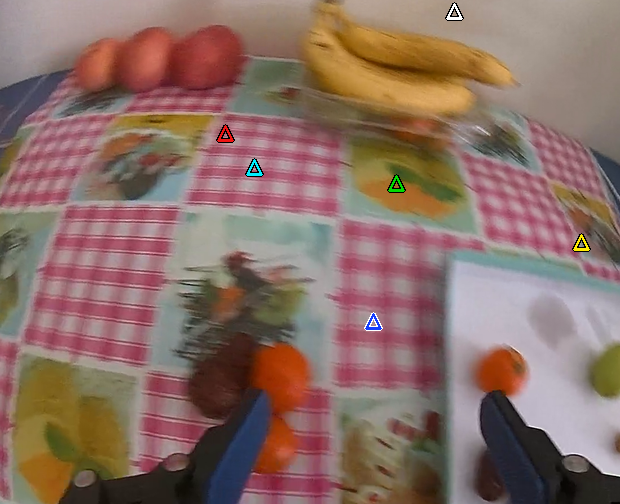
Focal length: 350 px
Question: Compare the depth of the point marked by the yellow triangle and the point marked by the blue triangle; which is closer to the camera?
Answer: The point marked by the blue triangle, by the look of it.

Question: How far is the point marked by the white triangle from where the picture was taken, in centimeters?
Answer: Looks like 30.6 centimetres.

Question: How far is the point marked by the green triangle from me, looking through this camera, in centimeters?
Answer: Roughly 28.4 centimetres from the viewpoint.

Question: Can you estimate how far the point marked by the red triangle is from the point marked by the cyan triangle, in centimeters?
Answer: It comes to 5.6 centimetres.

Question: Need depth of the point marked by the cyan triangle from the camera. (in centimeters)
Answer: Maybe 27.8 centimetres.

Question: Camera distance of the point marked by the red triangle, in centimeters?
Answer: Estimated at 30.0 centimetres.

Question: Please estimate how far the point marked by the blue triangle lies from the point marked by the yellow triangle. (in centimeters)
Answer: It comes to 24.5 centimetres.

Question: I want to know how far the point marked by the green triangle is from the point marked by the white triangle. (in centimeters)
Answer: Best guess: 24.2 centimetres.

